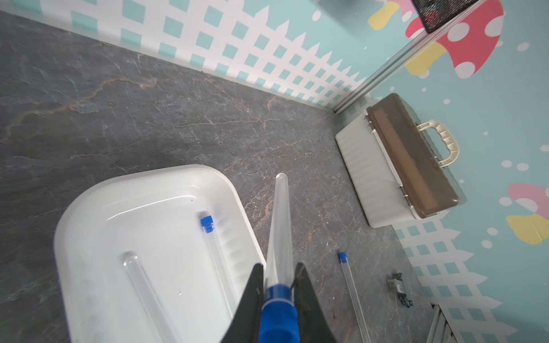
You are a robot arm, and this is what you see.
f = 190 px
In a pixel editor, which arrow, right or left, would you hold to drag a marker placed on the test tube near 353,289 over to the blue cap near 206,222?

left

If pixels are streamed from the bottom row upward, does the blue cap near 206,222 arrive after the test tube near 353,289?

yes

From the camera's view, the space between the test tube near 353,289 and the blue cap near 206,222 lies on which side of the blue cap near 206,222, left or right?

right

